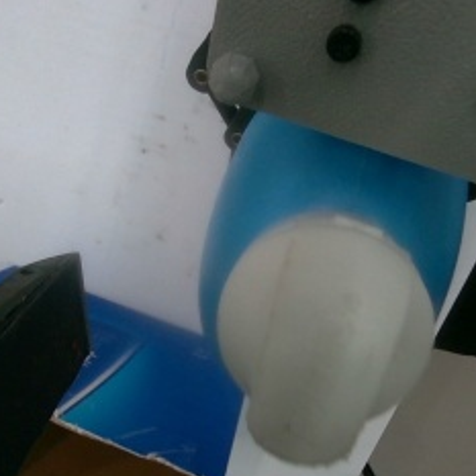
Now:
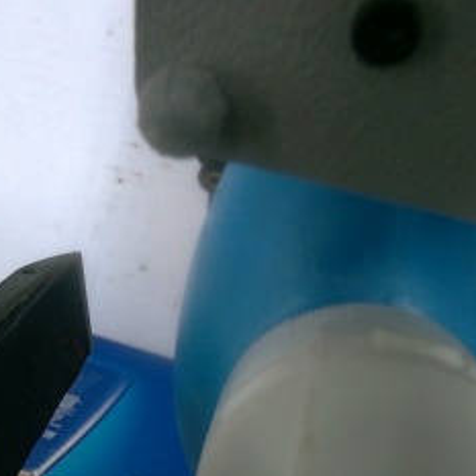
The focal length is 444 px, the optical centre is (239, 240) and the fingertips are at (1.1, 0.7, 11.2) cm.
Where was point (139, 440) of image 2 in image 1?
[151, 394]
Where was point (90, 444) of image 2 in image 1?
[106, 393]
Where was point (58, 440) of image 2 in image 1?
[76, 386]
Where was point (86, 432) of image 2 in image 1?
[102, 382]
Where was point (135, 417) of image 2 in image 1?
[147, 376]
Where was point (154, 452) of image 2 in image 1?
[165, 406]
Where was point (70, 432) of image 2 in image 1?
[87, 380]
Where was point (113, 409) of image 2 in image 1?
[126, 366]
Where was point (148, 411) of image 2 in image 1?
[159, 371]
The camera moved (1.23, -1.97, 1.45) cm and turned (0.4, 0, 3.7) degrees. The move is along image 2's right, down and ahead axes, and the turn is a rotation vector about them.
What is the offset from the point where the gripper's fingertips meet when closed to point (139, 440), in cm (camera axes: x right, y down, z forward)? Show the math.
In image 1: (151, 394)
Lens distortion: small
With the camera's turn undone = (151, 394) rotated by (-0.4, 0, -3.7) degrees = (161, 403)
Shift in y = 403 - 440 = -37 px
Pixels from centre = 403 - 240 = 163 px
Depth = (focal length × move down - pixels from centre × move ahead) / shift = (444 × (-1.97) - 163 × 1.45) / (-37) = (-874.68 - 236.35) / (-37) = -1111.03 / (-37) = 30.0 cm
Right of the camera = (x - centre x) × depth / focal length = (139 - 239) × 30.0 / 444 = -6.8 cm
Down from the camera = (y - centre y) × depth / focal length = (440 - 240) × 30.0 / 444 = 13.5 cm
Offset = (right, down, depth) - fingertips = (-6.8, 13.5, 30.0) - (1.1, 0.7, 11.2) = (-7.9, 12.8, 18.8) cm
Would the fingertips close on that exact spot? no
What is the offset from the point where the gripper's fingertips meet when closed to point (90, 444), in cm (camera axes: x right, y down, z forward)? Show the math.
In image 1: (106, 393)
Lens distortion: small
With the camera's turn undone = (106, 393) rotated by (-0.4, 0, -3.7) degrees = (116, 405)
Shift in y = 405 - 444 = -39 px
Pixels from centre = 405 - 240 = 165 px
Depth = (focal length × move down - pixels from centre × move ahead) / shift = (444 × (-1.97) - 165 × 1.45) / (-39) = (-874.68 - 239.25) / (-39) = -1113.93 / (-39) = 28.6 cm
Right of the camera = (x - centre x) × depth / focal length = (90 - 239) × 28.6 / 444 = -9.6 cm
Down from the camera = (y - centre y) × depth / focal length = (444 - 240) × 28.6 / 444 = 13.1 cm
Offset = (right, down, depth) - fingertips = (-9.6, 13.1, 28.6) - (1.1, 0.7, 11.2) = (-10.7, 12.4, 17.4) cm
Would the fingertips close on that exact spot? no
